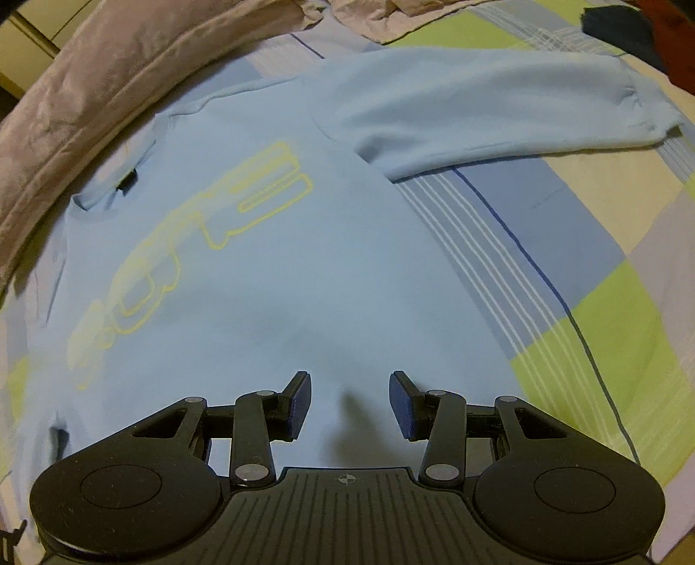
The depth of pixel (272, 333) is 0.220 m.
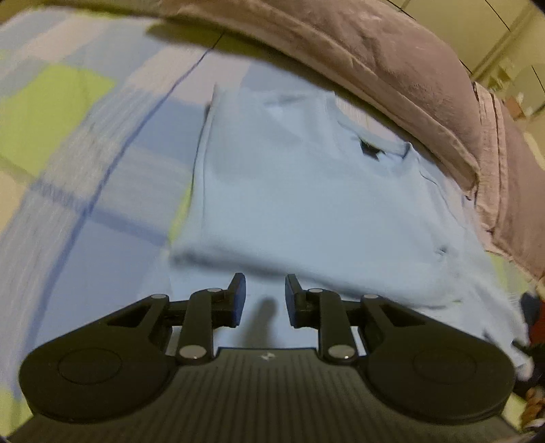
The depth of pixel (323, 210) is 0.266 m.
